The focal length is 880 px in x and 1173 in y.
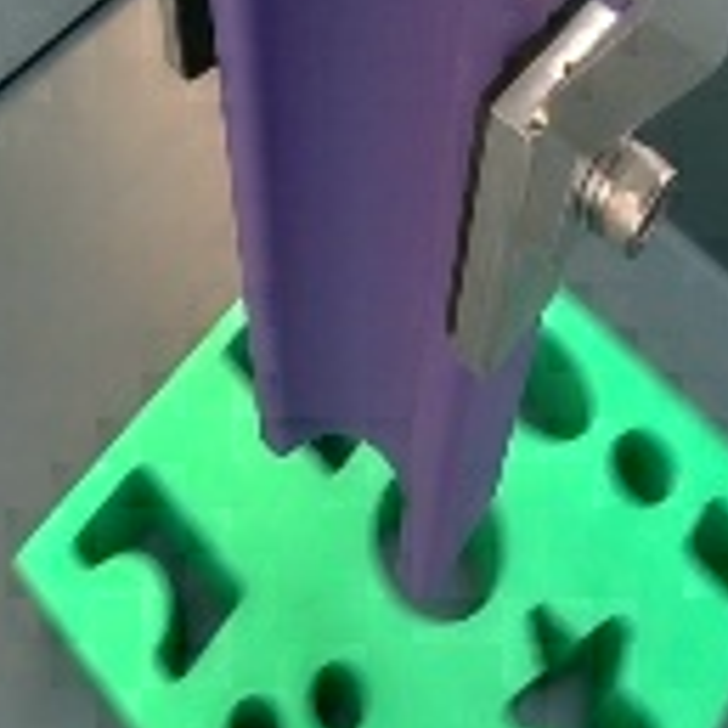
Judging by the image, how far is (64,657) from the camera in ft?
1.228

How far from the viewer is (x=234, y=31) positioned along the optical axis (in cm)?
15.4

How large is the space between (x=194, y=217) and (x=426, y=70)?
1.116ft

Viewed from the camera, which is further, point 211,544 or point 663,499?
point 663,499

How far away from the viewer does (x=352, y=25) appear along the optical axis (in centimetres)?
14.8

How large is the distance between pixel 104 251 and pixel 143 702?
20.0 centimetres

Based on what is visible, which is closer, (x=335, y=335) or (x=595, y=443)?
(x=335, y=335)

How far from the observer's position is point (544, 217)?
0.399 ft

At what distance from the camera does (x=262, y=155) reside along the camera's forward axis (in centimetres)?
17.2

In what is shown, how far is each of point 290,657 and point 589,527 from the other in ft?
0.418

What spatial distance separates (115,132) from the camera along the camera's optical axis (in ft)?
1.594

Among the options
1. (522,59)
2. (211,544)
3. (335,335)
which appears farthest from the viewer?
(211,544)

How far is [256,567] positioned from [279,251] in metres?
0.175

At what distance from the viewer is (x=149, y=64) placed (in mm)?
507

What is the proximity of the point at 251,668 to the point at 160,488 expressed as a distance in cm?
6.9

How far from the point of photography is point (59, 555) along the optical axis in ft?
1.114

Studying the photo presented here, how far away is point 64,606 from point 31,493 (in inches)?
3.27

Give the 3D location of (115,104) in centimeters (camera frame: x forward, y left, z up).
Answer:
(49.4, 14.3, 11.2)

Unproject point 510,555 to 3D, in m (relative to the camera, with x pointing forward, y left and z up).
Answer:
(0.357, -0.058, -0.057)

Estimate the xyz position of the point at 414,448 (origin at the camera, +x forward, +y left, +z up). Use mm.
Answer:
(201, -11, -14)

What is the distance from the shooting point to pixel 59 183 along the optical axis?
0.469 m

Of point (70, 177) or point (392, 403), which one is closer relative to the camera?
point (392, 403)

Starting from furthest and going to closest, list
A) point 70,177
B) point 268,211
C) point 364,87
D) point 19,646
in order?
1. point 70,177
2. point 19,646
3. point 268,211
4. point 364,87
